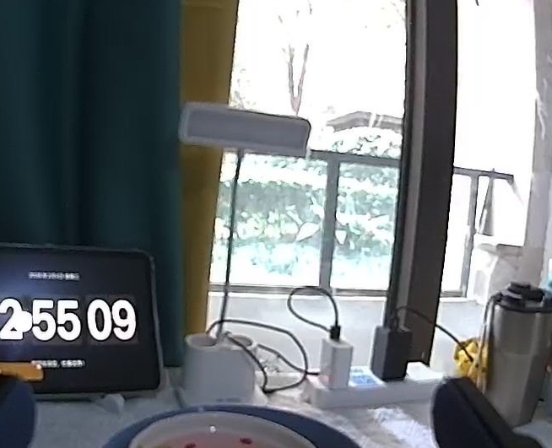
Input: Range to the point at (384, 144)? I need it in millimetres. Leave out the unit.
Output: 2305
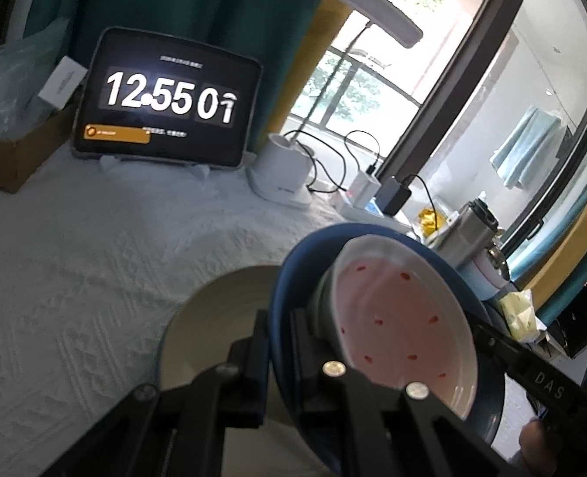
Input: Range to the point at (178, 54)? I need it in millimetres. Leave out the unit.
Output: 270
